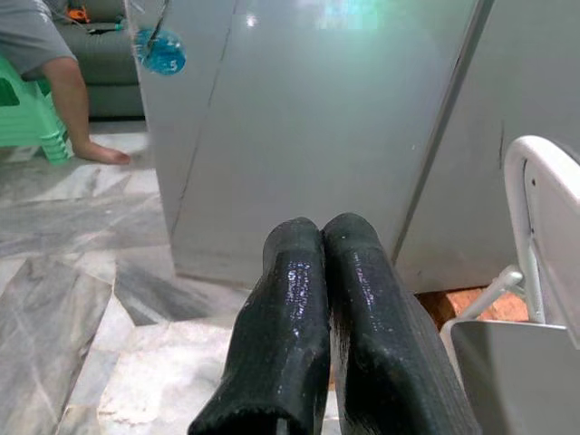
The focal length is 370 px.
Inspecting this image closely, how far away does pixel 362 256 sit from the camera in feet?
0.241

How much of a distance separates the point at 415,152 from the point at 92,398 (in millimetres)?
858

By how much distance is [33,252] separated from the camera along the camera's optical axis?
3.778ft

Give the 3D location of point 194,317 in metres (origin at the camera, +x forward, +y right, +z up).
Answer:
(0.986, -0.260, -0.281)

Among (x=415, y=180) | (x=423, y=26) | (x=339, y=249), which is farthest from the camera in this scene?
(x=415, y=180)

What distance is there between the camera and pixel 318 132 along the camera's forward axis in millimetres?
562

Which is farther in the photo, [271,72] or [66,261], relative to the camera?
[66,261]

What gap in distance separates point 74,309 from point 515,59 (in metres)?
1.126

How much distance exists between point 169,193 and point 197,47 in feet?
0.931

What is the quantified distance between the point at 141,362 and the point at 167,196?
0.464m

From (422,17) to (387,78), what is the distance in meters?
0.080

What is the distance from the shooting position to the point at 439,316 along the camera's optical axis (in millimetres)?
874

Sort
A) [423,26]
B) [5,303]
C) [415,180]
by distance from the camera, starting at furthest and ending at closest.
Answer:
1. [5,303]
2. [415,180]
3. [423,26]

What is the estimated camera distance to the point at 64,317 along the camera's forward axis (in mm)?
975

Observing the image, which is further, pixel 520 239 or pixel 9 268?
pixel 9 268

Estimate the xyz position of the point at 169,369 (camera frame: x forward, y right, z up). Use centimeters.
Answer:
(87.6, -29.0, -37.3)

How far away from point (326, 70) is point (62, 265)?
103.1 centimetres

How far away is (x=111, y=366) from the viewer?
34.52 inches

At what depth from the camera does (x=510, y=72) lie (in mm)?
510

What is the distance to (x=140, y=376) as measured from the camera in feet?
2.826

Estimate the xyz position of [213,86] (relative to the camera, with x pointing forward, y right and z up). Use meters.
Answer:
(0.519, -0.110, 0.180)

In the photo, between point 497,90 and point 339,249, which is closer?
point 339,249

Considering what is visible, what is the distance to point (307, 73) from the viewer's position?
19.63 inches
